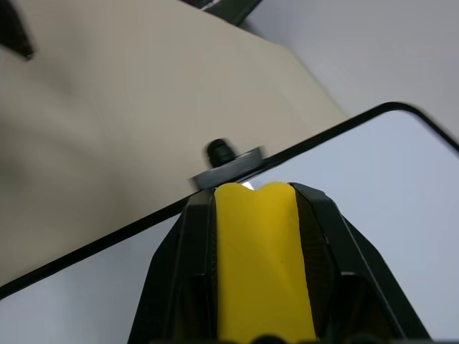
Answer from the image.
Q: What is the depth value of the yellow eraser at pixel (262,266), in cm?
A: I'd estimate 8.1 centimeters.
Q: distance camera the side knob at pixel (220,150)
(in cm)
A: I'd estimate 13.1 centimeters.
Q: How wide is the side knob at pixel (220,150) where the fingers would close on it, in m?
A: Roughly 0.012 meters.
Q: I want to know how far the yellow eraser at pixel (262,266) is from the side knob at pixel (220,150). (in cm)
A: Close to 6.4 centimeters.
